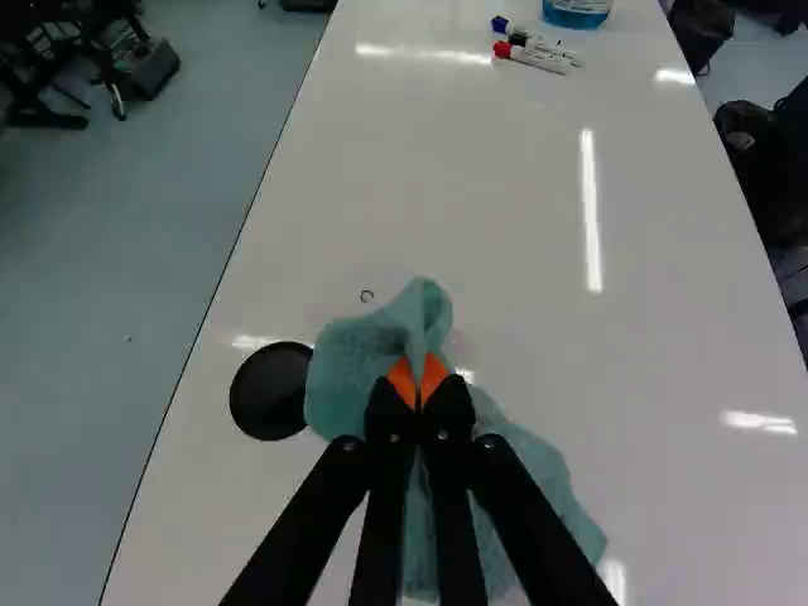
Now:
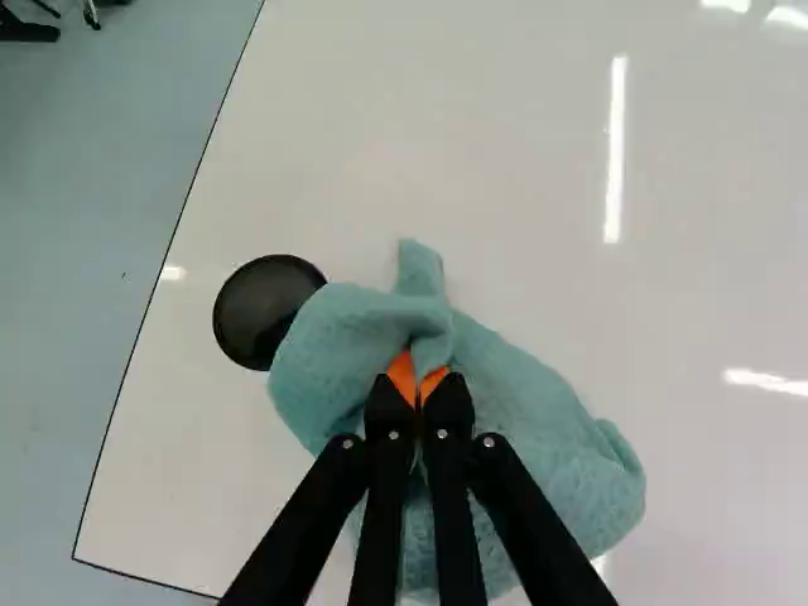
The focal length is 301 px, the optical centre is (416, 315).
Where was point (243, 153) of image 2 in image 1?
[262, 259]
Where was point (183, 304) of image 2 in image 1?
[210, 382]
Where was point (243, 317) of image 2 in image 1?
[259, 390]
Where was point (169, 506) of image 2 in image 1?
[189, 557]
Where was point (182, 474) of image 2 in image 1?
[201, 528]
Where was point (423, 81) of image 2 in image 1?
[401, 202]
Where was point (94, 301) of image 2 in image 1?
[101, 363]
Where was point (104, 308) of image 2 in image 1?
[110, 371]
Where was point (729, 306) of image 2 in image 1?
[647, 371]
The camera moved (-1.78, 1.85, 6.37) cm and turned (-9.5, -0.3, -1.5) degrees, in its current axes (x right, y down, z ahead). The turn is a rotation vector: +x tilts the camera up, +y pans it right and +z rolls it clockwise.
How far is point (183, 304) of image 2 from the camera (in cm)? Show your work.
In image 1: (210, 382)
Lens distortion: small
Without the rotation = (210, 382) rotated by (9.5, 0.3, 1.5) degrees = (216, 326)
Shift in x = 216 - 183 = 33 px
Pixels from centre = 216 - 416 = -200 px
Depth = (focal length * move right - pixels from centre * move ahead) / shift = (301 * (-1.78) - (-200) * 6.37) / 33 = (-535.78 - (-1274)) / 33 = 738.22 / 33 = 22.4 cm
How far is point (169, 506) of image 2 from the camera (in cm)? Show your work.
In image 1: (189, 557)
Lens distortion: small
Without the rotation = (189, 557) rotated by (9.5, 0.3, 1.5) degrees = (210, 478)
Shift in x = 210 - 169 = 41 px
Pixels from centre = 210 - 416 = -206 px
Depth = (focal length * move right - pixels from centre * move ahead) / shift = (301 * (-1.78) - (-206) * 6.37) / 41 = (-535.78 - (-1312.22)) / 41 = 776.44 / 41 = 18.9 cm
